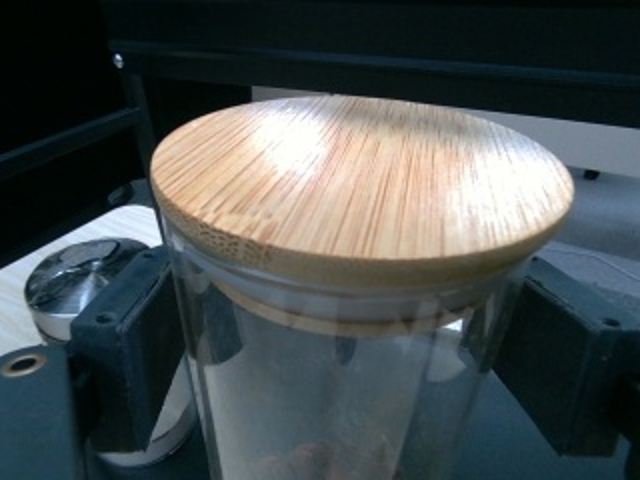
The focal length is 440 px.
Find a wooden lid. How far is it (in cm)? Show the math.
Pixel: (347, 193)
Edge pixels: (155, 192), (573, 192)
Size in pixels = 573 − 155 = 418 px
True size ≈ 6.2 cm
Depth = focal length × true size ÷ size in pixels = 440 × 6.2 ÷ 418 = 6.5 cm
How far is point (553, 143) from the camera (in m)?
1.244
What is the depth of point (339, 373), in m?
0.060
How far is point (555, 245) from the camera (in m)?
1.505
